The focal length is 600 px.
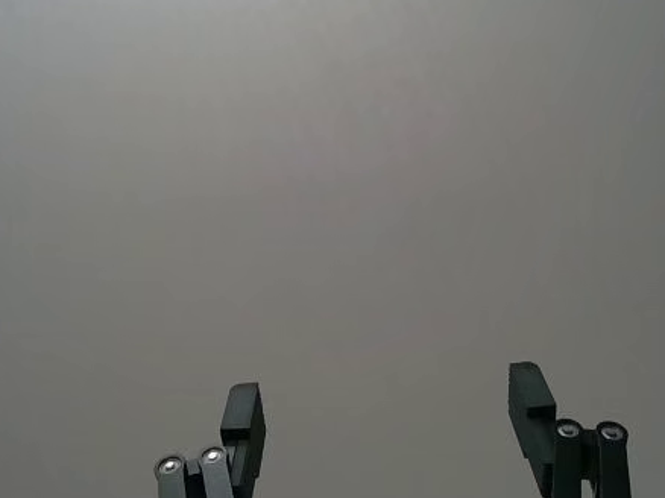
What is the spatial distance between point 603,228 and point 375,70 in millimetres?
182

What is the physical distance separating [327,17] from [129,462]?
1.068 ft

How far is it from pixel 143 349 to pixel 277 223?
0.12m

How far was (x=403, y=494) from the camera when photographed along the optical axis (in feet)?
1.30

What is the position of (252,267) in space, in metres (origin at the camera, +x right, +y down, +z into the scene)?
(-0.053, 0.012, 0.405)

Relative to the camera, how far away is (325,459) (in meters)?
0.40

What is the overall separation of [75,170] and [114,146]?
0.03 m

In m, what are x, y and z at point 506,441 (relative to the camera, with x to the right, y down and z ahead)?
(0.111, 0.122, 0.389)

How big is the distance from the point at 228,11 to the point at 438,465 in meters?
0.33

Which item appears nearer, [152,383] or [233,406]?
[233,406]

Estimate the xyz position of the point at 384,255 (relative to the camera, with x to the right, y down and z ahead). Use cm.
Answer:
(3.5, 0.4, 39.5)

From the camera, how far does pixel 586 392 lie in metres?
0.38

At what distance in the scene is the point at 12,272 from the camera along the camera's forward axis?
0.42 metres

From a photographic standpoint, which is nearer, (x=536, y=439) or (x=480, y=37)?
(x=536, y=439)

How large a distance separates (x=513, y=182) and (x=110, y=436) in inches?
12.45

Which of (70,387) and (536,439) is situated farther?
(70,387)

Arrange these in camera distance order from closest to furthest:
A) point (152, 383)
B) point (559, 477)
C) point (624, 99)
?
1. point (559, 477)
2. point (624, 99)
3. point (152, 383)

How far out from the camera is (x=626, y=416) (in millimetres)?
380

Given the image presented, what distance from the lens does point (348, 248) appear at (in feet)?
1.30

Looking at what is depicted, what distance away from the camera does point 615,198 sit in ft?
1.25

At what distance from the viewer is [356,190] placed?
1.302 ft

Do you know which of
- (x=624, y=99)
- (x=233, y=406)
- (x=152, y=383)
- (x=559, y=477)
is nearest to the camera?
(x=559, y=477)

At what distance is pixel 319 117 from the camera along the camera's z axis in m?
0.40
